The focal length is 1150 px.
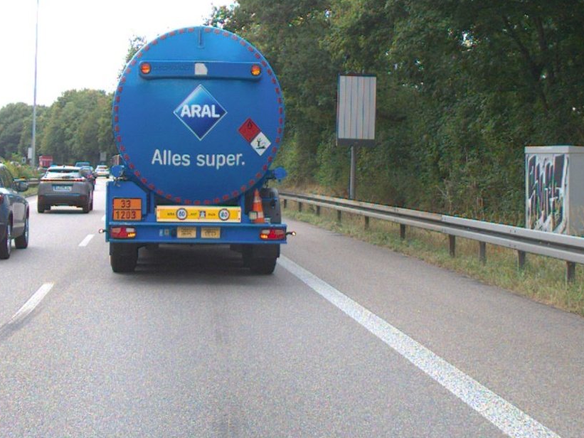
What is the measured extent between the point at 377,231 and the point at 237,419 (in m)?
21.4

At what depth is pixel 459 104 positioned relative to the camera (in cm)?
3467

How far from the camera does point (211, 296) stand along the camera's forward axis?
14280 millimetres

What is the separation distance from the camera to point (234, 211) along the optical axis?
1481 cm

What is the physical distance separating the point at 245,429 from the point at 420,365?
8.86 ft

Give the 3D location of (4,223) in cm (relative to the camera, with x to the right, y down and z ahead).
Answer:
(-466, 8, 1834)

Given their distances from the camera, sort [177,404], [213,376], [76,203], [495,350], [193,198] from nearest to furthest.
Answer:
[177,404] → [213,376] → [495,350] → [193,198] → [76,203]

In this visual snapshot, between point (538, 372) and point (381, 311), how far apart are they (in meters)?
3.97

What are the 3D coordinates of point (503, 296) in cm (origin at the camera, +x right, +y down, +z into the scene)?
(256, 90, 1435)

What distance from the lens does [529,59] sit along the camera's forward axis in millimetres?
25967

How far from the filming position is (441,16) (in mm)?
22730

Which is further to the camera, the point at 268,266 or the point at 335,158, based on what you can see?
the point at 335,158

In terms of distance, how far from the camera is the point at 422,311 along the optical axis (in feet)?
41.5

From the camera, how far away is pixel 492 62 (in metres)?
29.9

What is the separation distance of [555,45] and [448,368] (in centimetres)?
1700

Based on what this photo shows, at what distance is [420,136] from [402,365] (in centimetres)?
2907

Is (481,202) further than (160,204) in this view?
Yes

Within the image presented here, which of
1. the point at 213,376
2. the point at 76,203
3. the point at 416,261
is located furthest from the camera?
the point at 76,203

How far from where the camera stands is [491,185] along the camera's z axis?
99.4ft

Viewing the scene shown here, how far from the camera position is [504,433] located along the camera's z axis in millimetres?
6785

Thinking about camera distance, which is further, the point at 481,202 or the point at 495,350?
the point at 481,202

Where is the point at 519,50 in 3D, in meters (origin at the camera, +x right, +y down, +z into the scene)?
(5.17, -3.65, 26.53)

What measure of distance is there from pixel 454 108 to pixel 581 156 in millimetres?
15713
